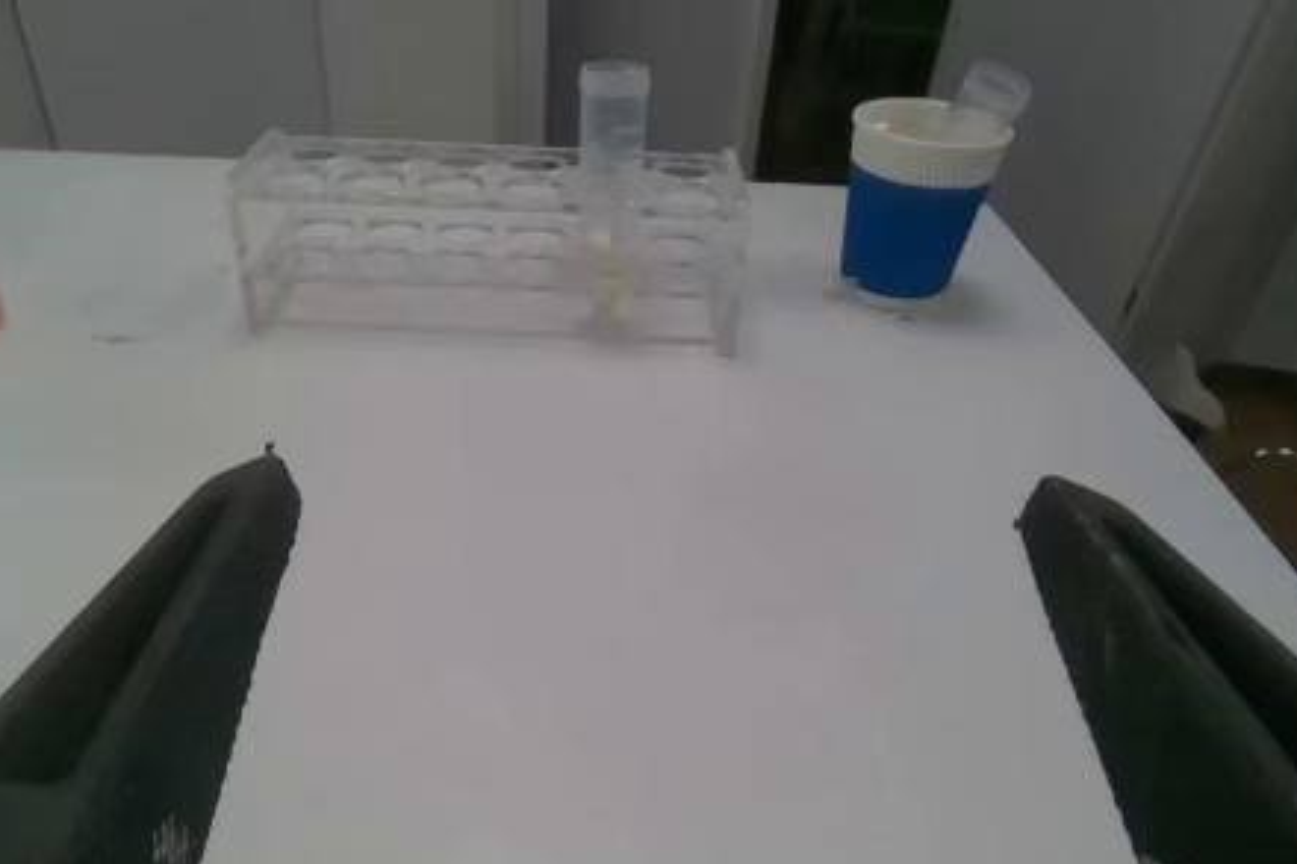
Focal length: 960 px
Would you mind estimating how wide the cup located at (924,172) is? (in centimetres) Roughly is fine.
Something like 6 cm.

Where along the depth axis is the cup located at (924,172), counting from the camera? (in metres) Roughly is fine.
I'd say 0.46 m.

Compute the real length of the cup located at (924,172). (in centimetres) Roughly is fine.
It's 10 cm long.

